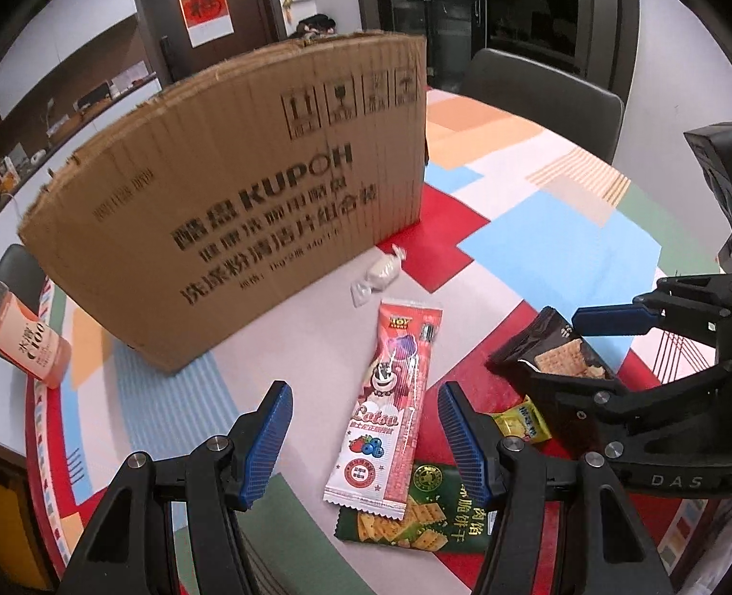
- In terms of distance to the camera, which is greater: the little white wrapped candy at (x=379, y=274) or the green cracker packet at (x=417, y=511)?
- the little white wrapped candy
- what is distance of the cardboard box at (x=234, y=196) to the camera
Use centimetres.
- ~12.6 centimetres
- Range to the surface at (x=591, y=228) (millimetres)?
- ~225 millimetres
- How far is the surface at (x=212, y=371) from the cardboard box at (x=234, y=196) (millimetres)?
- ~117 millimetres
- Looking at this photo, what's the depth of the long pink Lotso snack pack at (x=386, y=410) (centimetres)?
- ~13.9 centimetres
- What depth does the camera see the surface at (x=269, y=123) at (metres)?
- ~0.110 metres
